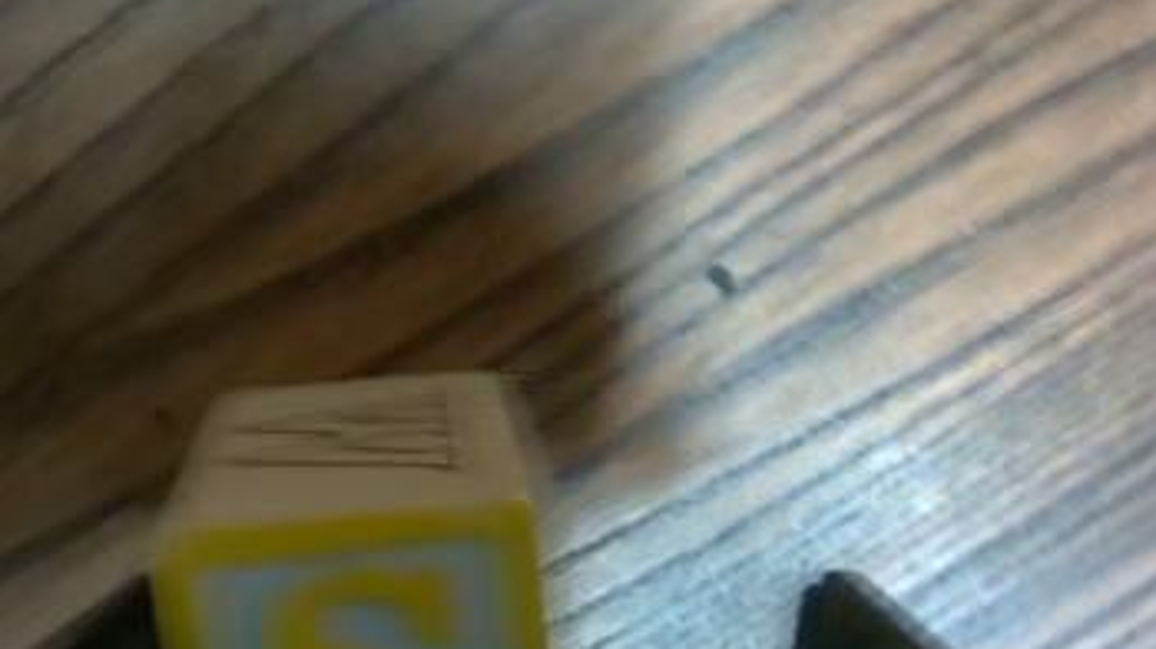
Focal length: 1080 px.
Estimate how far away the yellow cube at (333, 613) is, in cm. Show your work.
Actual size ≈ 2.8 cm
Edges: (160, 625), (540, 599)
Apparent size = sqrt((540 - 160)^2 + (625 - 599)^2) = 381 px
Depth = focal length * actual size / apparent size = 1080 * 2.8 / 381 = 7.9 cm
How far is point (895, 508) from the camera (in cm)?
11.7
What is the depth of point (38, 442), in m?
0.109
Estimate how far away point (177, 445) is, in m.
0.110
